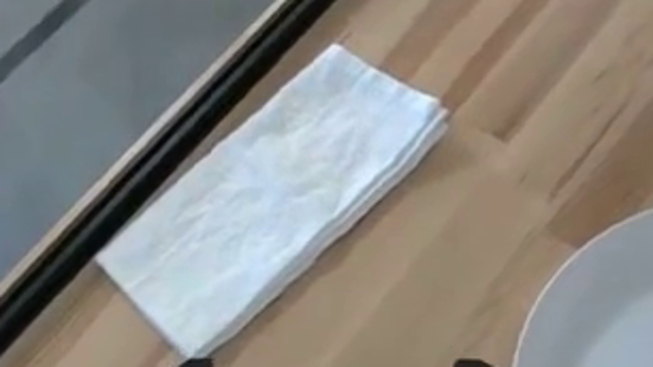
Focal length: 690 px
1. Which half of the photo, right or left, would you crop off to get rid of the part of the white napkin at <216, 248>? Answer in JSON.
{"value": "left"}
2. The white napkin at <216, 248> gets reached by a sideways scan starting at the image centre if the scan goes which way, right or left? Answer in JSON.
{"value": "left"}
